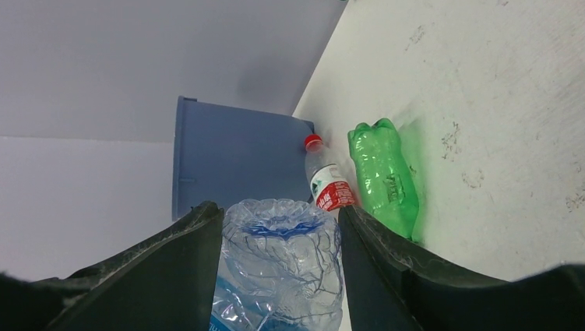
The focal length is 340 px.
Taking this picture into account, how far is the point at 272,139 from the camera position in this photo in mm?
622

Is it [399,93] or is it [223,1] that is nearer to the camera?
[399,93]

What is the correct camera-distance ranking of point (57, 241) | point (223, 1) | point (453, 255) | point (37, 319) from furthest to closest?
point (57, 241)
point (223, 1)
point (453, 255)
point (37, 319)

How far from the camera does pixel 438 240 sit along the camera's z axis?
0.345 metres

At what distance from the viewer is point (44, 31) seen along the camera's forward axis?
1.951 ft

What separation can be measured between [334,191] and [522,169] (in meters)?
0.269

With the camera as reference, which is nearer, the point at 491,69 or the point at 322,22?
the point at 491,69

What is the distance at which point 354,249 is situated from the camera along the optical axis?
118mm

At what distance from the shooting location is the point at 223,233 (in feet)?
0.470

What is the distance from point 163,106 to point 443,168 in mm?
666

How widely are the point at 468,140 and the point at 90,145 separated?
88.6 centimetres

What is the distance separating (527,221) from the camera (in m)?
0.256

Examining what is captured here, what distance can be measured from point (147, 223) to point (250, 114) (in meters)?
0.405

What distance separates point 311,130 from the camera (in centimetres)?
68.6

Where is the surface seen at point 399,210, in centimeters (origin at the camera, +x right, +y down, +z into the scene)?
(11.4, 4.8, 36.1)

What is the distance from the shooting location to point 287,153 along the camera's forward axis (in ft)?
2.049

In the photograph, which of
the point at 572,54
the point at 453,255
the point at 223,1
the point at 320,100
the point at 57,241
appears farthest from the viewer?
the point at 57,241

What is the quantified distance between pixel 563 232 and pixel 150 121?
83.7cm

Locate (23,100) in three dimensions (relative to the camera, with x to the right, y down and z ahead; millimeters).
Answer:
(-597, -144, 736)

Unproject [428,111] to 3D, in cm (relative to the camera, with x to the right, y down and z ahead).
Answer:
(15.0, -5.9, 37.2)

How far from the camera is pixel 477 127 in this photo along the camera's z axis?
0.307 meters

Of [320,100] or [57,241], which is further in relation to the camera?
[57,241]
